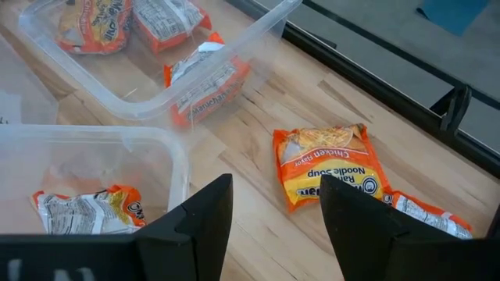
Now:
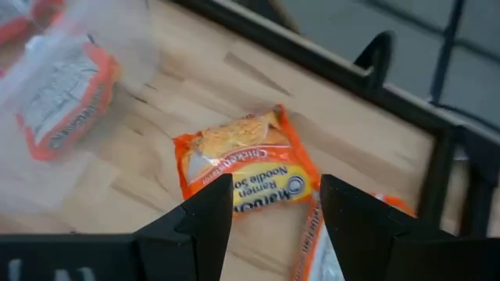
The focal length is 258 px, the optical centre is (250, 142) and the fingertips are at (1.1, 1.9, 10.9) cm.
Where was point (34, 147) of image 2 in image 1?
[176, 114]
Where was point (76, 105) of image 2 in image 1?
[215, 90]
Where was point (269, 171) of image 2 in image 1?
[350, 168]
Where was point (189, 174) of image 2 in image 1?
[284, 157]
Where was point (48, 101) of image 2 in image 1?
[198, 84]
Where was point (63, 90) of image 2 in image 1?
[211, 78]
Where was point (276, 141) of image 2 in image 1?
[357, 148]
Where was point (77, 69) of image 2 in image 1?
[226, 65]
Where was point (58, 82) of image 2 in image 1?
[210, 71]
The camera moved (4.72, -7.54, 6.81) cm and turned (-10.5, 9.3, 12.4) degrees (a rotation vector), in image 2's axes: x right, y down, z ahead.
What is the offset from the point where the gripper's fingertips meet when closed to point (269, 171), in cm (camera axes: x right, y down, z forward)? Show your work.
Match in image 1: (350, 168)
Lens distortion: small
With the camera's turn undone = (350, 168) rotated by (10.5, -9.3, -12.4) degrees = (303, 104)
Shift in y = 104 − 171 = -67 px
Pixels from centre = 104 − 142 = -38 px
Depth = (focal length × move down − pixels from centre × move ahead) ÷ shift = (258 × (-7.54) − (-38) × 6.81) ÷ (-67) = (-1945.32 − (-258.78)) ÷ (-67) = -1686.54 ÷ (-67) = 25.2 cm
Right of the camera = (x − centre x) × depth ÷ focal length = (269 − 250) × 25.2 ÷ 258 = 1.9 cm
Down from the camera = (y − centre y) × depth ÷ focal length = (171 − 142) × 25.2 ÷ 258 = 2.8 cm
Offset = (right, down, depth) − fingertips = (1.9, 2.8, 25.2) − (1.1, 1.9, 10.9) = (0.8, 0.9, 14.3) cm
Is that point where the fingertips would close? no
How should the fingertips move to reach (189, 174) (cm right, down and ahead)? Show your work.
Match in image 1: (284, 157)
Lens distortion: small
With the camera's turn undone = (284, 157) rotated by (10.5, -9.3, -12.4) degrees = (240, 107)
Shift in y = 107 − 174 = -67 px
Pixels from centre = 107 − 142 = -35 px
Depth = (focal length × move down − pixels from centre × move ahead) ÷ shift = (258 × (-7.54) − (-35) × 6.81) ÷ (-67) = (-1945.32 − (-238.35)) ÷ (-67) = -1706.97 ÷ (-67) = 25.5 cm
Right of the camera = (x − centre x) × depth ÷ focal length = (189 − 250) × 25.5 ÷ 258 = -6.0 cm
Down from the camera = (y − centre y) × depth ÷ focal length = (174 − 142) × 25.5 ÷ 258 = 3.2 cm
Offset = (right, down, depth) − fingertips = (-6.0, 3.2, 25.5) − (1.1, 1.9, 10.9) = (-7.1, 1.3, 14.6) cm
Is that point where the fingertips would close? no
